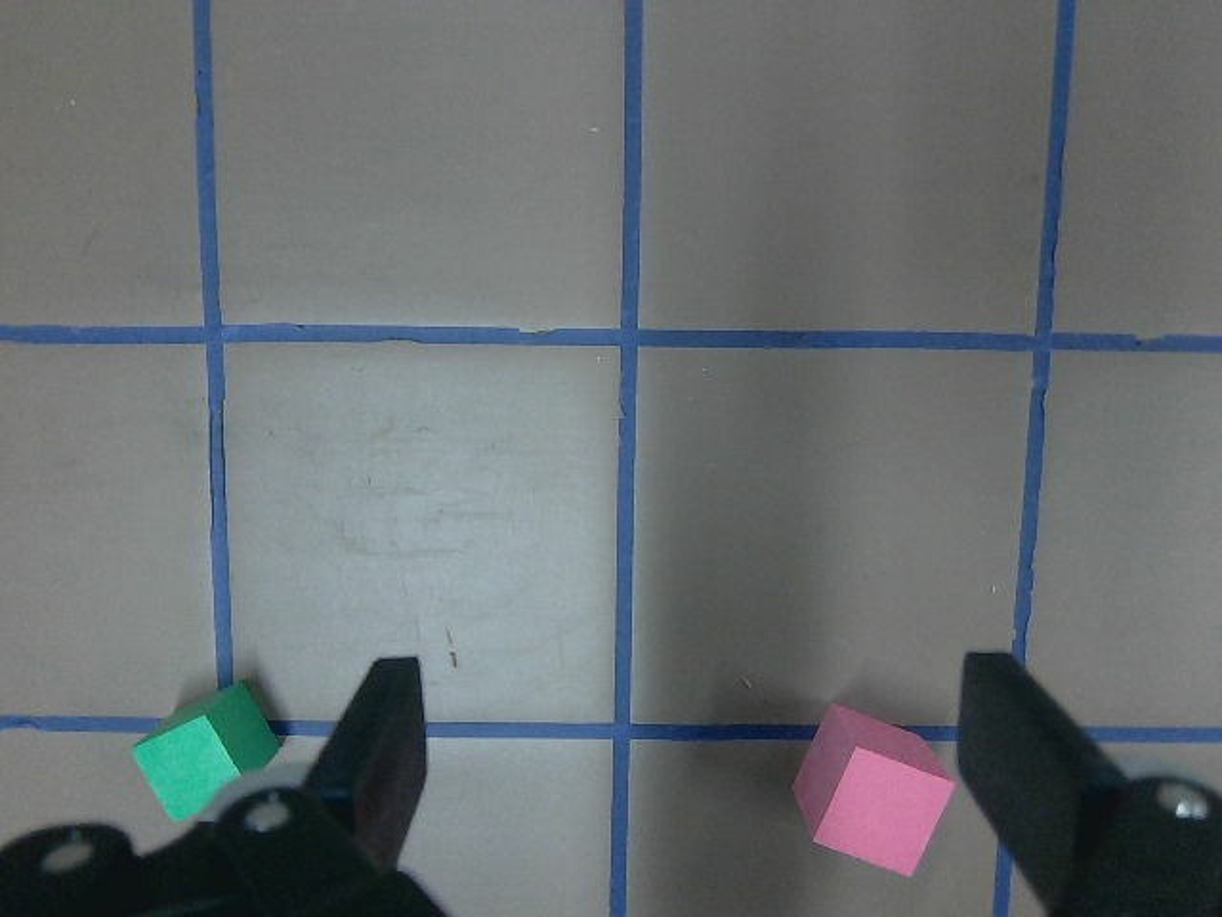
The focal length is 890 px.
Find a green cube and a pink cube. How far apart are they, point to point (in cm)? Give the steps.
Green cube: pixel (218, 740), depth: about 48.3 cm
Pink cube: pixel (871, 788), depth: about 47.9 cm
Difference in the image plane: about 35.3 cm
Depth difference = 48.3 - 47.9 = 0.4 cm
Total distance = sqrt(difference in the image plane^2 + depth difference^2) = sqrt(35.3^2 + 0.4^2) = 35.3 cm
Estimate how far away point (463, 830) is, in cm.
54.6
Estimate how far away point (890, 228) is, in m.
0.504
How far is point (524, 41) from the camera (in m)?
0.490
